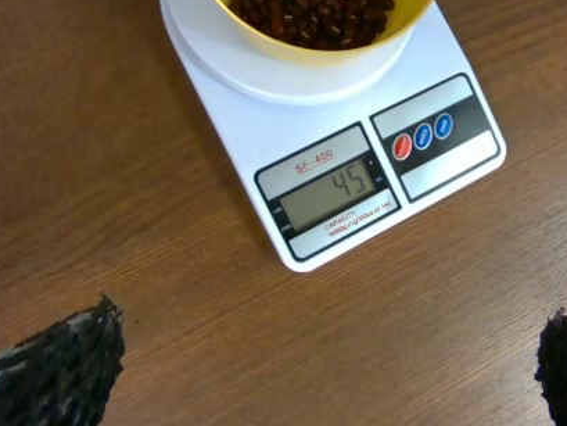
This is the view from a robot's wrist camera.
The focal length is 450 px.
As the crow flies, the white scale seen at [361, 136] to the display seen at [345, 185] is 2.9 centimeters.
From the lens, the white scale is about 25.7 centimeters away.
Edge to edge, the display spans 1.9 centimeters.
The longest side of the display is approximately 5.1 centimeters.
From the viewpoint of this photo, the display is 25.5 centimeters away.
